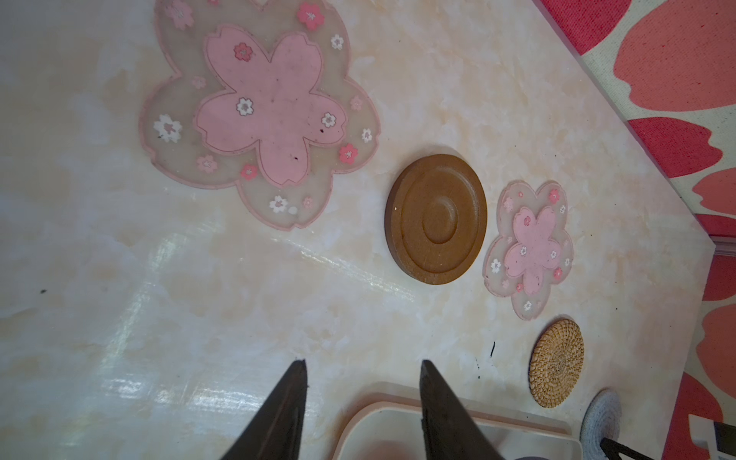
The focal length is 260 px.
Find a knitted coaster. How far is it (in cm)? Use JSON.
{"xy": [602, 420], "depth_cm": 38.9}
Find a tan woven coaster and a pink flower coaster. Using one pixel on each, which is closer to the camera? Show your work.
Tan woven coaster: pixel (556, 365), depth ≈ 32.9 cm
Pink flower coaster: pixel (527, 264), depth ≈ 29.6 cm
Comparison: 29.6 < 32.9
Closer to the camera: pink flower coaster
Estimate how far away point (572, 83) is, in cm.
31.2
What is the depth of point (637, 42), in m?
0.312
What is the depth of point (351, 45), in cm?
19.8
